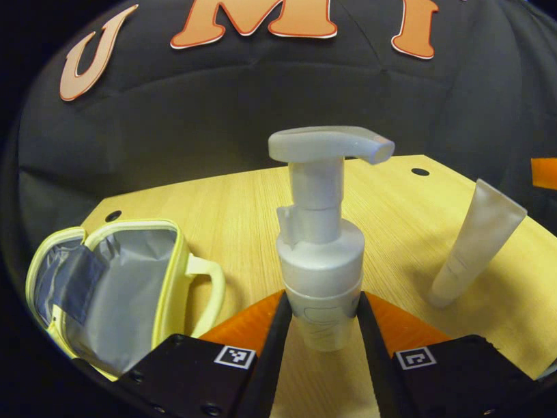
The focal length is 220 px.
Prompt: Estimate how far from the lens the spot at (137,184) is. I need it in mm. Digits only.
Response: 587

Prompt: What is the depth value of the white tube at (476,242)? I need it in mm. Digits only.
Response: 135

Prompt: How far into the scene is the spot at (301,345), counting from the camera? I need it in mm. Digits only.
Response: 195

Prompt: I'd like the distance from the camera to the white pump bottle at (320,249). I need it in mm. Digits only.
Response: 100

